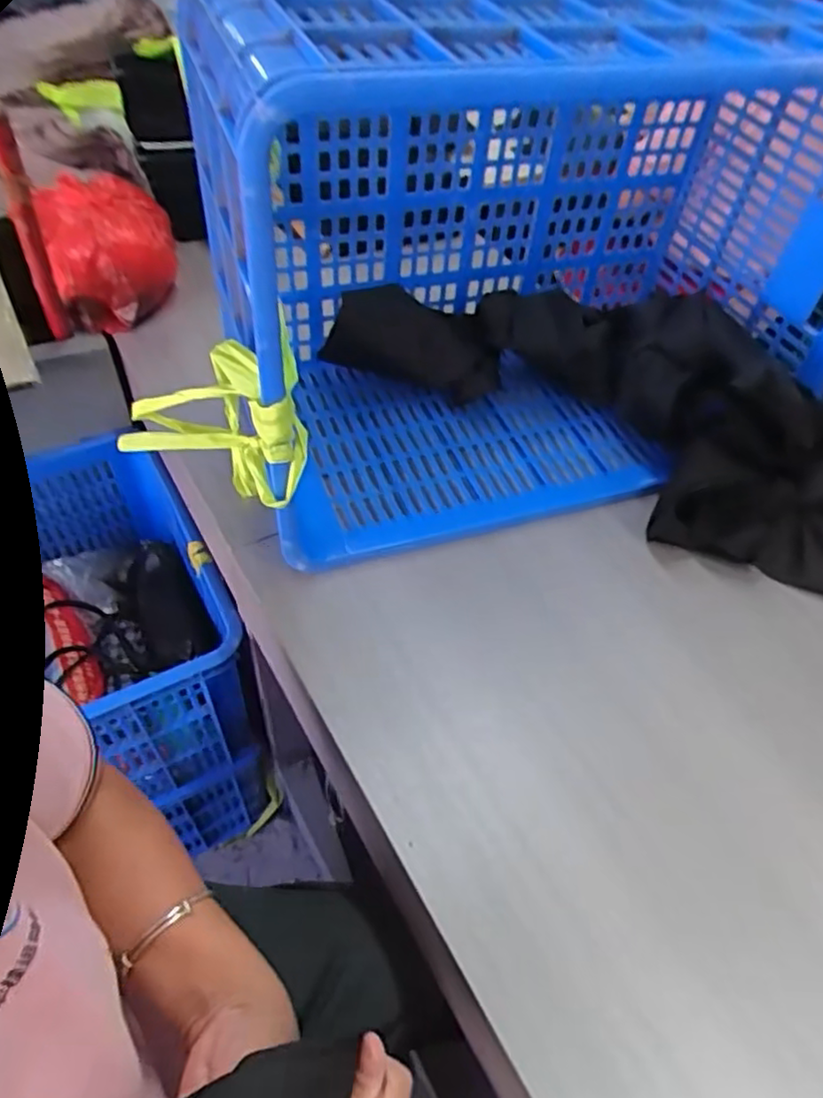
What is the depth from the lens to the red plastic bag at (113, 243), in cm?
88.4
